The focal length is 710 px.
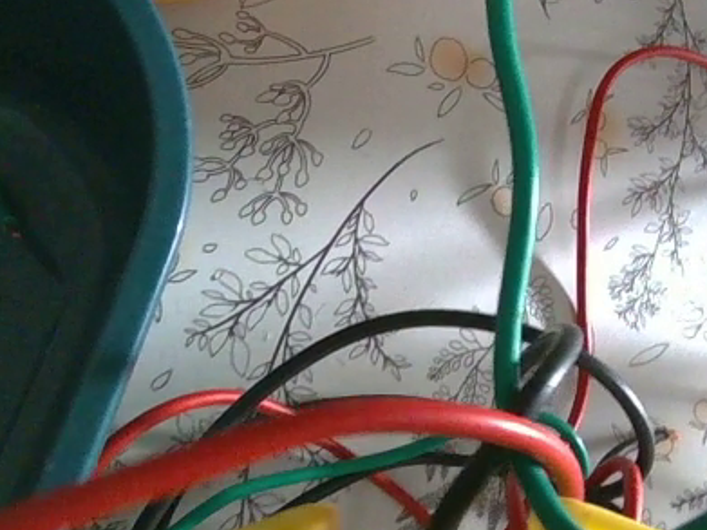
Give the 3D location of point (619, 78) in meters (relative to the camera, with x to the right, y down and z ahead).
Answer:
(0.079, -0.055, 0.203)

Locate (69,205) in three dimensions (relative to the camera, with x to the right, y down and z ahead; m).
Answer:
(-0.062, -0.013, 0.162)

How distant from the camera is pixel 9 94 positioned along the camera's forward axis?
0.160 m

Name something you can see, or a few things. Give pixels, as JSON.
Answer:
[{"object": "green strand", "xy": [521, 208]}, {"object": "red cable", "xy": [290, 444]}]

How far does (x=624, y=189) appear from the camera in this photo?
0.196 metres

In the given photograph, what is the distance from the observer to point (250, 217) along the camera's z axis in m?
0.174

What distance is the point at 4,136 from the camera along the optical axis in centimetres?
16.2

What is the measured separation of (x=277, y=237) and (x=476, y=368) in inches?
2.33

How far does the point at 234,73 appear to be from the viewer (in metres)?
0.181

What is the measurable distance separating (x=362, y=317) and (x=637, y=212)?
8.6 cm

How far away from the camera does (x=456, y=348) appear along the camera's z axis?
177 mm

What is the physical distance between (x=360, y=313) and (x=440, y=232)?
30 millimetres

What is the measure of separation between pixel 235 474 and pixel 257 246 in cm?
5.3

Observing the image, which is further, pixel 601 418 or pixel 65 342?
pixel 601 418

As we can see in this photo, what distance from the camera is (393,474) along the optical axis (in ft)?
0.547

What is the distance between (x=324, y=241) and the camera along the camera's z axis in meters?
0.176

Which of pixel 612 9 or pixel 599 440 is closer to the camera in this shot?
pixel 599 440

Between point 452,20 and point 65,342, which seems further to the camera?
point 452,20
